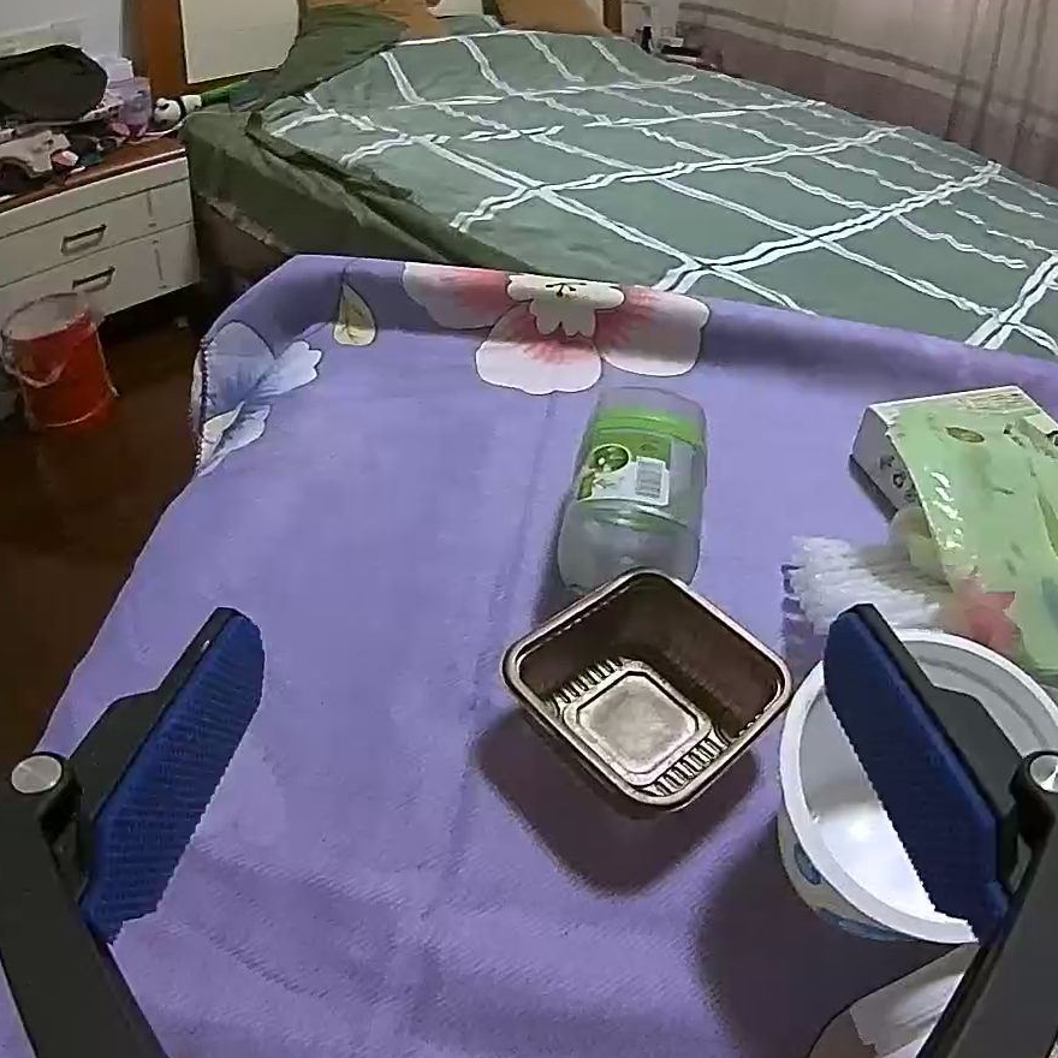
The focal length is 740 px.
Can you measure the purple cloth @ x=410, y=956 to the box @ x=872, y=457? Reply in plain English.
The purple cloth @ x=410, y=956 and the box @ x=872, y=457 sit about 29 cm from each other.

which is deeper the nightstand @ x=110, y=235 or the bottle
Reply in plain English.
Between the nightstand @ x=110, y=235 and the bottle, the greater distance from the camera belongs to the nightstand.

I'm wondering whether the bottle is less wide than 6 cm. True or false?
True

